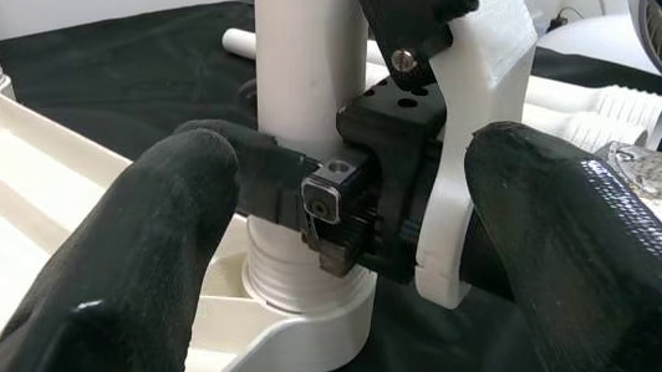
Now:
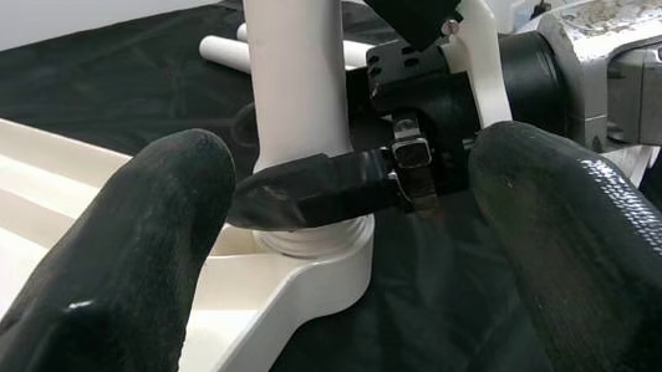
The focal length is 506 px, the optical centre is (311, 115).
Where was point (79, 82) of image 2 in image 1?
[107, 66]
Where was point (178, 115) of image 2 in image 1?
[201, 101]
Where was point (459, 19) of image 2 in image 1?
moved
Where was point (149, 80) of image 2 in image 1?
[174, 67]
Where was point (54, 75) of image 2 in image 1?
[83, 58]
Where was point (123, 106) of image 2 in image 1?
[149, 90]
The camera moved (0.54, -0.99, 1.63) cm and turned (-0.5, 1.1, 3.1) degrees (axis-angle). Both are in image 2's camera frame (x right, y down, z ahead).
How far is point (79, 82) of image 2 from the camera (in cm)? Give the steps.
Match in image 1: (107, 66)
Lens distortion: small
Without the rotation = (107, 66) rotated by (0.5, -1.1, -3.1) degrees = (93, 73)
Disparity in x = 93 - 79 = 14 px
Pixels from centre = 93 - 311 = -218 px
Depth = (focal length * move right - pixels from centre * move ahead) / disparity = (506 * 0.54 - (-218) * 1.63) / 14 = (273.24 - (-355.34)) / 14 = 628.58 / 14 = 44.9 cm
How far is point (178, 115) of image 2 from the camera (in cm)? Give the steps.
Match in image 1: (201, 101)
Lens distortion: small
Without the rotation = (201, 101) rotated by (0.5, -1.1, -3.1) degrees = (190, 103)
Disparity in x = 190 - 178 = 12 px
Pixels from centre = 190 - 311 = -121 px
Depth = (focal length * move right - pixels from centre * move ahead) / disparity = (506 * 0.54 - (-121) * 1.63) / 12 = (273.24 - (-197.23)) / 12 = 470.47 / 12 = 39.2 cm
